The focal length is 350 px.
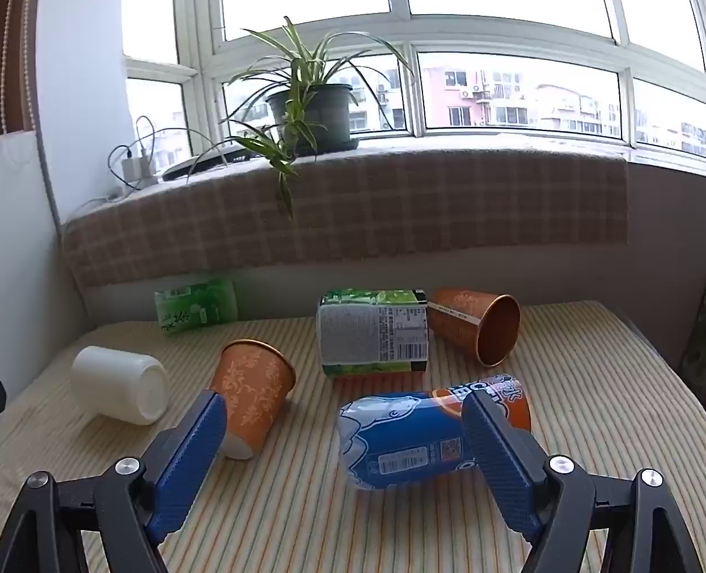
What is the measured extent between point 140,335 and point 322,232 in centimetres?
31.0

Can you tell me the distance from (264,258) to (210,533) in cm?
35.7

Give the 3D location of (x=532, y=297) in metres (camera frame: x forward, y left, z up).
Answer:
(0.463, -0.262, -0.015)

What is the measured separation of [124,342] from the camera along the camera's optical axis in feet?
1.42

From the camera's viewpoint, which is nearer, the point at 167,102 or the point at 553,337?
the point at 553,337

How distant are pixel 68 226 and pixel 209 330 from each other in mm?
356

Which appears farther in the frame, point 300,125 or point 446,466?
point 300,125

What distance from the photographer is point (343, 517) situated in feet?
0.65

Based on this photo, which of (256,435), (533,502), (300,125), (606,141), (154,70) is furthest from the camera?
(606,141)

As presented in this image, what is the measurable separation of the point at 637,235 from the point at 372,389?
1.549 ft

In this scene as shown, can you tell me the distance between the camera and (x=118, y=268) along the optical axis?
1.614ft

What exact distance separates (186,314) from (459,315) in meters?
0.34

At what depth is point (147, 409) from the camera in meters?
0.28

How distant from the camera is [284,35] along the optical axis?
3.058ft

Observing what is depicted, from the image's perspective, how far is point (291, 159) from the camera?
1.301 ft

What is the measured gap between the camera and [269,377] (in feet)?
0.88

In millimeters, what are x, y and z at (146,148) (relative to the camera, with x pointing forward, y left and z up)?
(646, 464, 319)

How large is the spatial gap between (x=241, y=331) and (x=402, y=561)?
34.1cm

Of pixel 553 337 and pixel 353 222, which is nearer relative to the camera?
pixel 553 337

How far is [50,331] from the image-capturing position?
44.4cm

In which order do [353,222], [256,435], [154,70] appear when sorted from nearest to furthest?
1. [256,435]
2. [353,222]
3. [154,70]

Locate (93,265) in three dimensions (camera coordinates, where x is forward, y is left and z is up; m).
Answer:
(0.492, 0.458, 0.042)

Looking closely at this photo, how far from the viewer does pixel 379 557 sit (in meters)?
0.17
